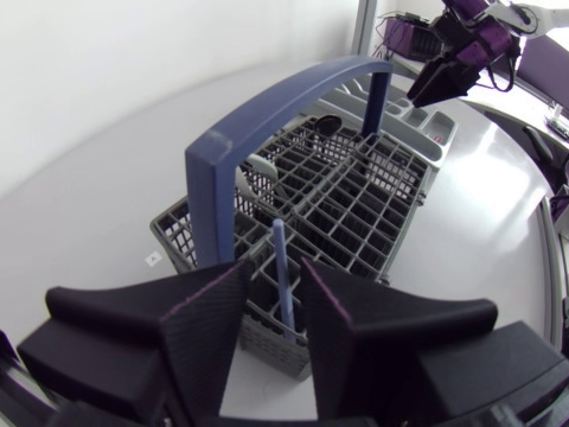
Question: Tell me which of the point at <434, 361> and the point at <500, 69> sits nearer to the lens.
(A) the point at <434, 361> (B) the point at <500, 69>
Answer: A

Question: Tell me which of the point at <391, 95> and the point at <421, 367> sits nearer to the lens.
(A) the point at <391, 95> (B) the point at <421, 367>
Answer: B

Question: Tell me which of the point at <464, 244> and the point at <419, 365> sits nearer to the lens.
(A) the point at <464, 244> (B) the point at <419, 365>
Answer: B

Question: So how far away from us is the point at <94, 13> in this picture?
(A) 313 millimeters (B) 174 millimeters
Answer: A

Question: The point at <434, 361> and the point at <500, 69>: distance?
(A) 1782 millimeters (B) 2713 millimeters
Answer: A

